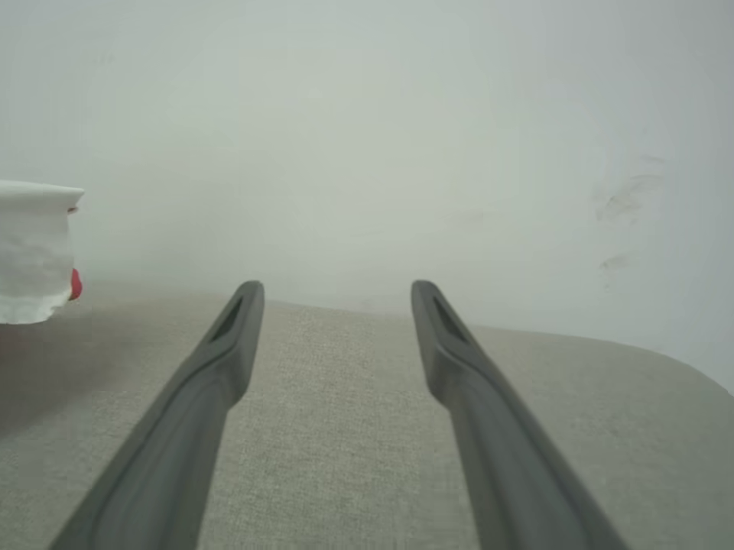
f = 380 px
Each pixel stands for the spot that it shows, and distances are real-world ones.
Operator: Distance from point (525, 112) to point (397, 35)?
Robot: Just about 18.7 cm.
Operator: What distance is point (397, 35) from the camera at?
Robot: 45.2 cm from the camera.
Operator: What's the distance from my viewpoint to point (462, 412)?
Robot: Its depth is about 7.7 cm.
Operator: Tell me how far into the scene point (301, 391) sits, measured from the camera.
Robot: It's about 27.7 cm away.
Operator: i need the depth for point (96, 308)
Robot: I'd say 35.8 cm.
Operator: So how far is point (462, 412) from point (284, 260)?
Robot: It's about 53.2 cm.
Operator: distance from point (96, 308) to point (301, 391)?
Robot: Roughly 24.8 cm in a straight line.
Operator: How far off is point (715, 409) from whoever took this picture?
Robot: Depth: 32.4 cm.
